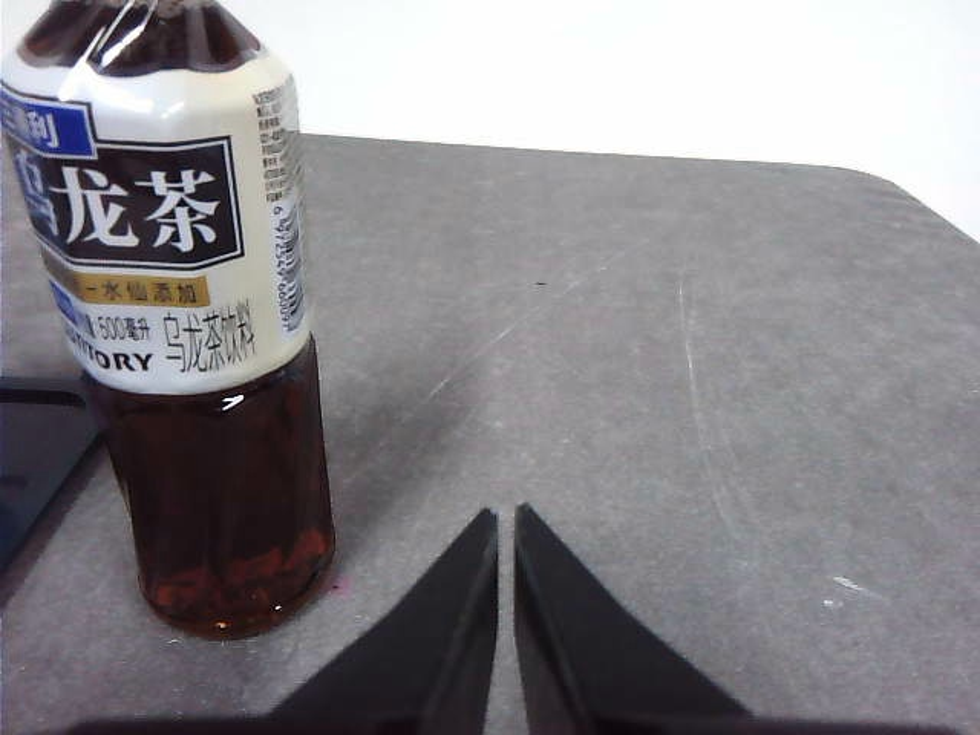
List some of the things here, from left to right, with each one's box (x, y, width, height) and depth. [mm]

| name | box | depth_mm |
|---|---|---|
| brown tea bottle | [0, 0, 334, 635] | 139 |
| black tray | [0, 378, 98, 193] | 294 |

